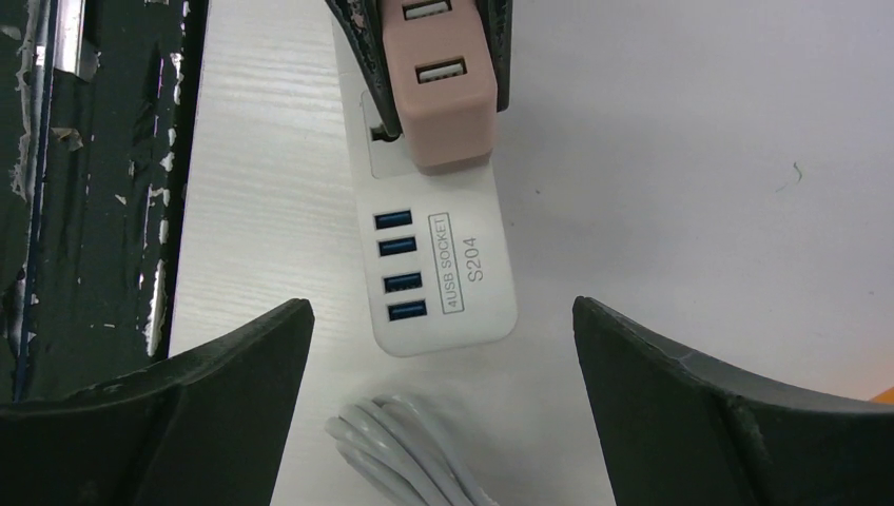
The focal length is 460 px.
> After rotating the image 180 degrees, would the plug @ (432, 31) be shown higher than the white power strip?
no
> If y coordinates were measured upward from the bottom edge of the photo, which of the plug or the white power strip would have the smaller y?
the white power strip
